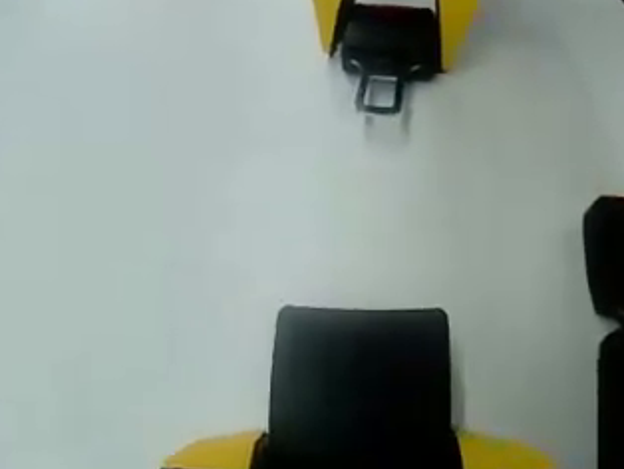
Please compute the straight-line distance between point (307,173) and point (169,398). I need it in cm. ~11.0cm.
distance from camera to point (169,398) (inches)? ~5.6in.
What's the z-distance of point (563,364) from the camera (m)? ~0.128m.
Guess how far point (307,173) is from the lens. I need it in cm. ~18.5cm.
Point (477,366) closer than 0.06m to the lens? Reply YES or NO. NO.
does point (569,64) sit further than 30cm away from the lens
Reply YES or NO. NO.
